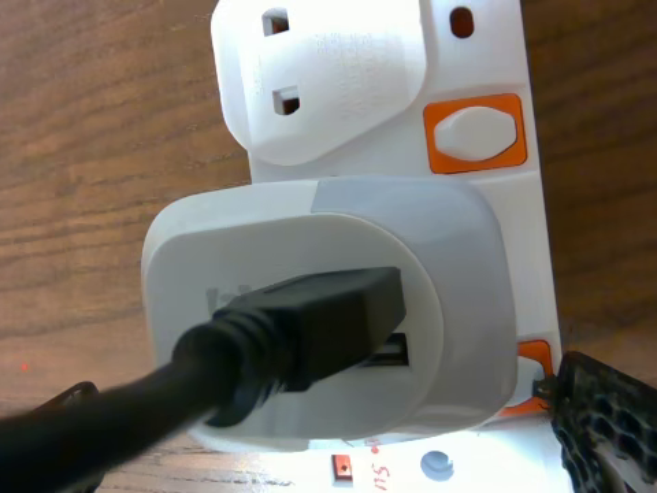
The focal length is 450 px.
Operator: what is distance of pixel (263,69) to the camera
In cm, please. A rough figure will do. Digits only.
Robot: 10
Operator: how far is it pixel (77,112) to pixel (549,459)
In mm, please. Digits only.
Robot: 171
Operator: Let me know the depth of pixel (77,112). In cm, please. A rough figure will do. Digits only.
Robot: 15
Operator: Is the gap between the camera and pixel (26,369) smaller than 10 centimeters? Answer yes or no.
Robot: no
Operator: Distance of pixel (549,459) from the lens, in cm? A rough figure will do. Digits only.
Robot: 9
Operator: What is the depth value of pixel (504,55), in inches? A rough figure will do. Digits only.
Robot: 4
